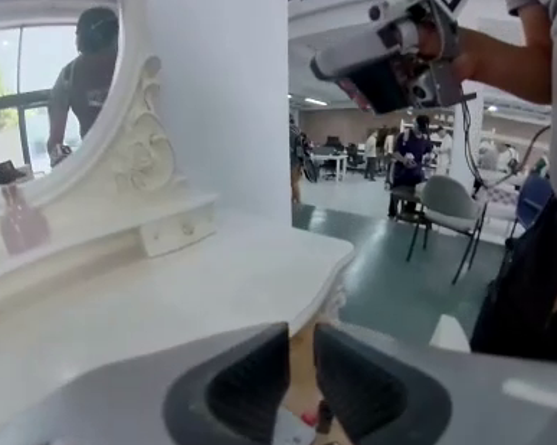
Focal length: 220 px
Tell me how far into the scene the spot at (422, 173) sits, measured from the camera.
Somewhere near 253.7 cm.

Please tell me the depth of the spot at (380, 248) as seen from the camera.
Estimated at 208.8 cm.

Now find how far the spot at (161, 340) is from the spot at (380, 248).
It's about 220.4 cm.

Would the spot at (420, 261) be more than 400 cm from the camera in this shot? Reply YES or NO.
NO

